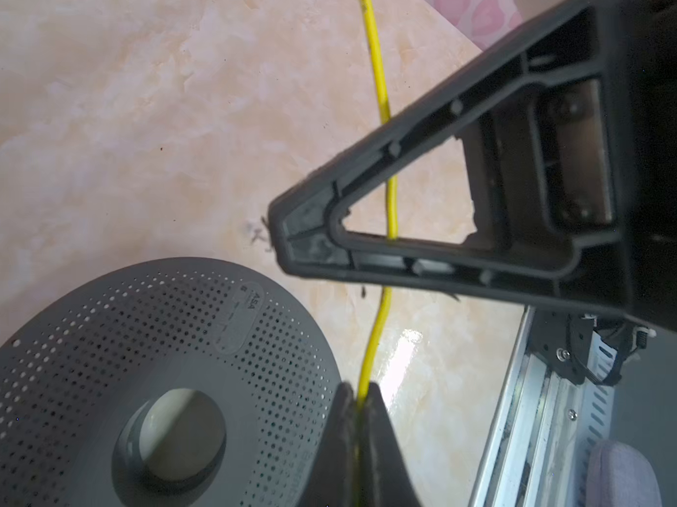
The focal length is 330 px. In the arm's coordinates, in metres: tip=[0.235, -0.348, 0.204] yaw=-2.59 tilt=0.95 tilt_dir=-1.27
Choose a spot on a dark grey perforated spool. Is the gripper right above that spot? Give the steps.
Dark grey perforated spool: at (190, 322)
Going straight down, the gripper lands at: (284, 391)
Error right in the image ≈ -0.060 m
Error up in the image ≈ 0.036 m
Image right, in the arm's axes = (cos(yaw), sin(yaw)) = (cos(-2.59), sin(-2.59)) = (-0.852, -0.524)
Image up, in the arm's axes = (-sin(yaw), cos(yaw)) = (0.524, -0.852)
Move = error right × image right + error up × image up = -0.060 × (-0.852, -0.524) + 0.036 × (0.524, -0.852) = (0.070, 0.001) m
New position = tip + move = (0.235, -0.348) + (0.070, 0.001) = (0.305, -0.347) m
Length of the move = √(0.070² + 0.001²) = 0.070 m
Lined up (within 0.02 m)? 0.070 ≥ 0.02, so no
